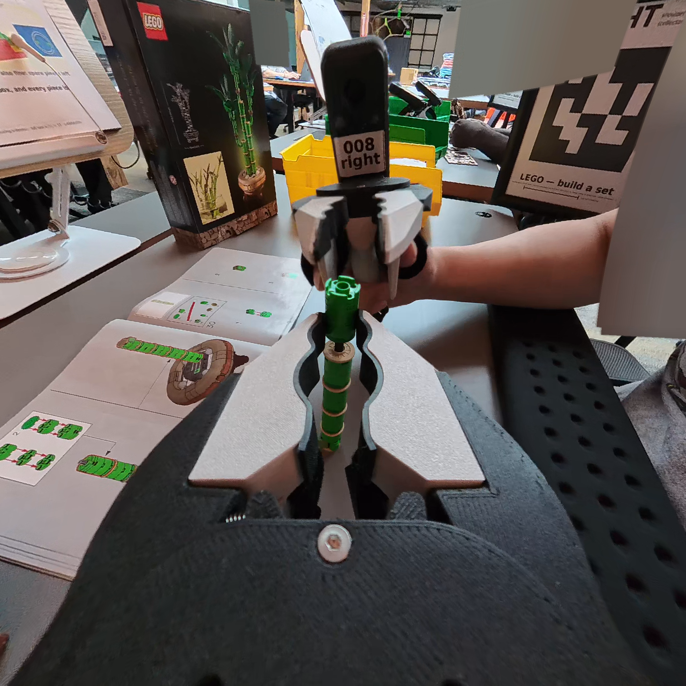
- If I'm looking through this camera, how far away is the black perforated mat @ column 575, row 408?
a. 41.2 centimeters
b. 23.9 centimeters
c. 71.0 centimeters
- b
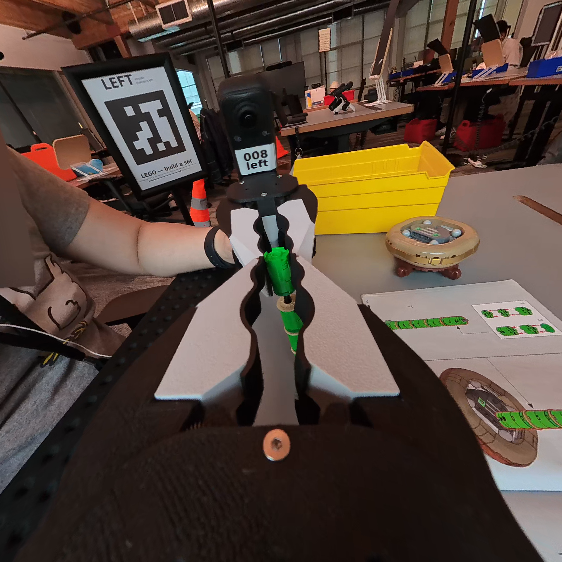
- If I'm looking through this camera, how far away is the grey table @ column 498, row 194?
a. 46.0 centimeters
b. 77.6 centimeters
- a
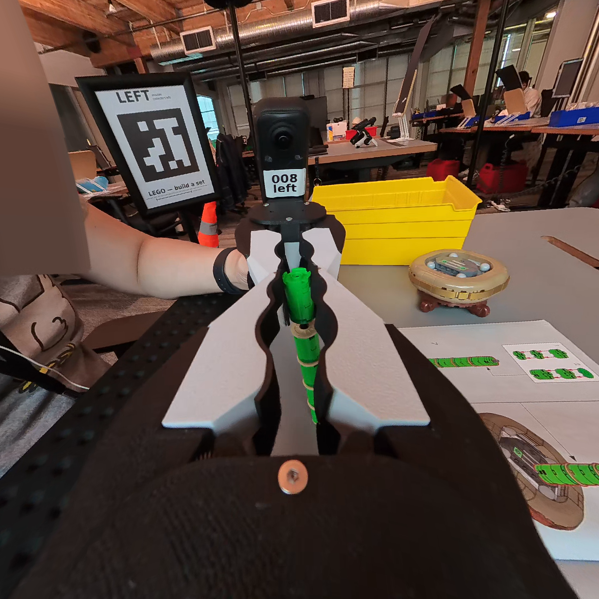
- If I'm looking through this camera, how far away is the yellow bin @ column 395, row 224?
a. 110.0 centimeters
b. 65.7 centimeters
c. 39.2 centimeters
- c
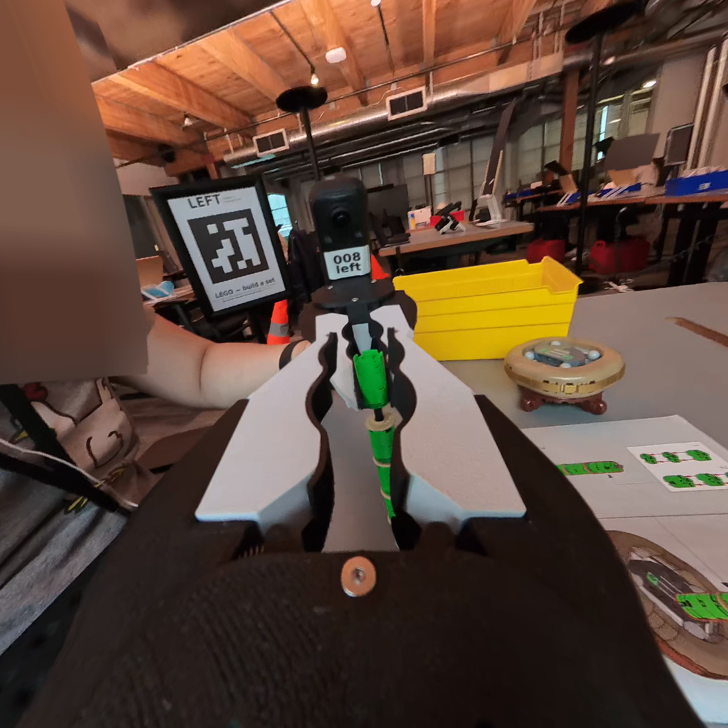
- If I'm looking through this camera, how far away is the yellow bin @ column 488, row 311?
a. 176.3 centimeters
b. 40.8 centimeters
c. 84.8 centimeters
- b
